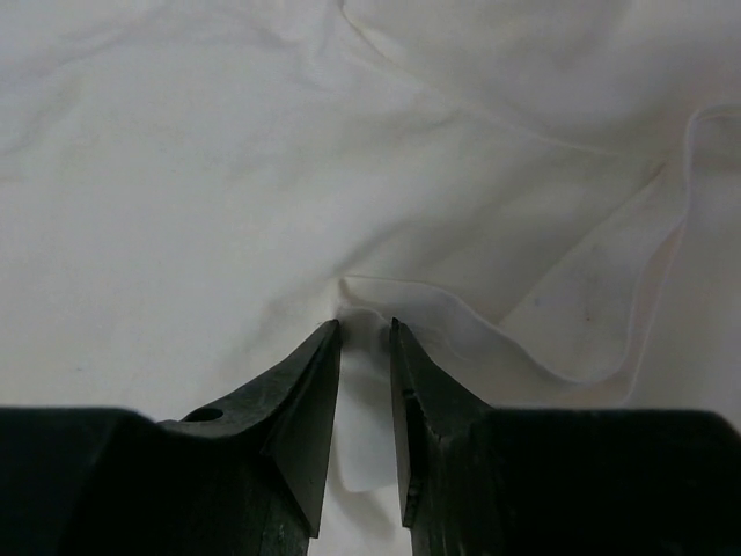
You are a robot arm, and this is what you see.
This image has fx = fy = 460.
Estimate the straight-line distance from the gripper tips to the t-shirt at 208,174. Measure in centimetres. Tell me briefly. The gap between the jaw tips and the t-shirt at 208,174 is about 7.0 cm.
